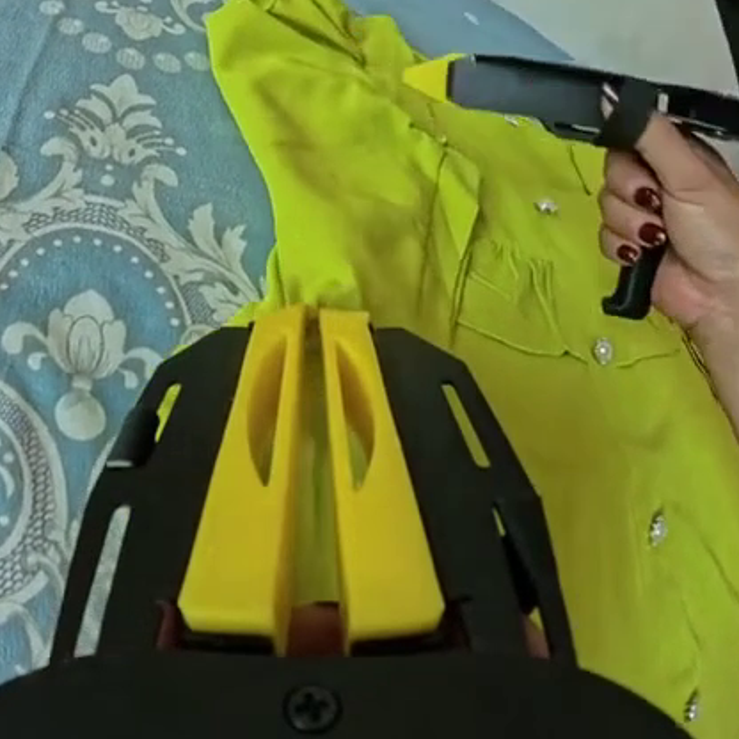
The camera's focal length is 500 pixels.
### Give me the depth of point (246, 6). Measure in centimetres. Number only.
36.4

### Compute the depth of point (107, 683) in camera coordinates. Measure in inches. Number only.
1.9

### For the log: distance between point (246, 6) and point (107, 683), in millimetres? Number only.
486

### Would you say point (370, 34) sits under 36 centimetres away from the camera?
No.

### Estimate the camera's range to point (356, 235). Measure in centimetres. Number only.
32.5

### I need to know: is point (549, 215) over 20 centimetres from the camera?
Yes.

